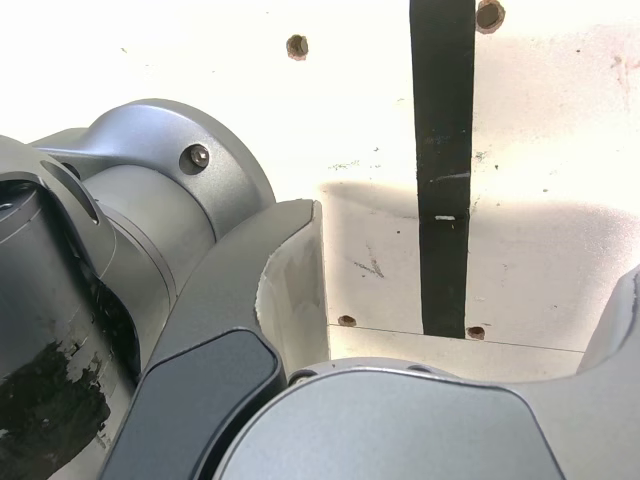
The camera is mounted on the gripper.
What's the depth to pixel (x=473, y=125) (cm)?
about 13.8 centimeters

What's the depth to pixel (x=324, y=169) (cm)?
about 16.5 centimeters

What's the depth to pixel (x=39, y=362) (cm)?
about 10.2 centimeters

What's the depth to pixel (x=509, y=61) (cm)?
about 12.5 centimeters

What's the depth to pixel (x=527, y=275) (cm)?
about 16.4 centimeters

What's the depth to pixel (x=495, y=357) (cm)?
about 19.3 centimeters

